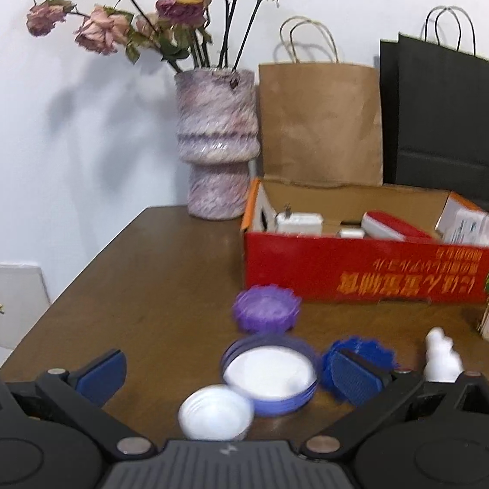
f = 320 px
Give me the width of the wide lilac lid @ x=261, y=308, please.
About 5.4 cm.
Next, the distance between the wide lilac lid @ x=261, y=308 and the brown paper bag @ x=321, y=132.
Roughly 34.9 cm in a straight line.
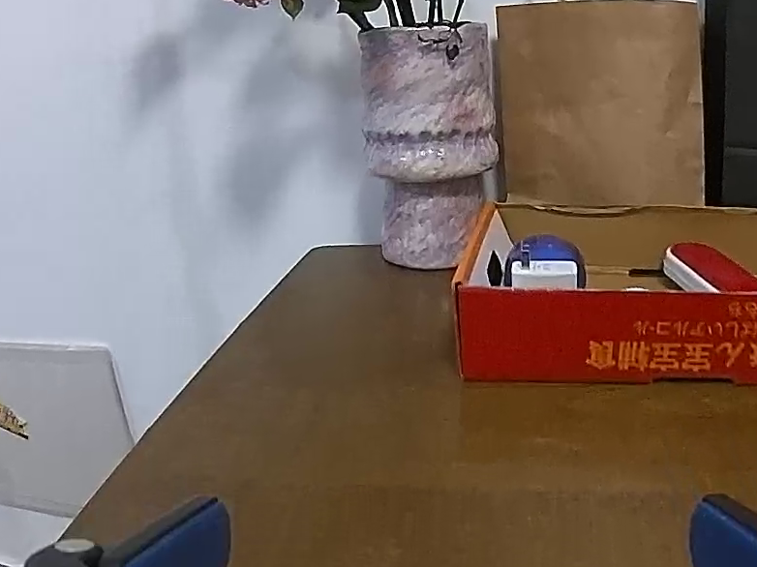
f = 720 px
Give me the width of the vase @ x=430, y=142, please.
About 12.4 cm.
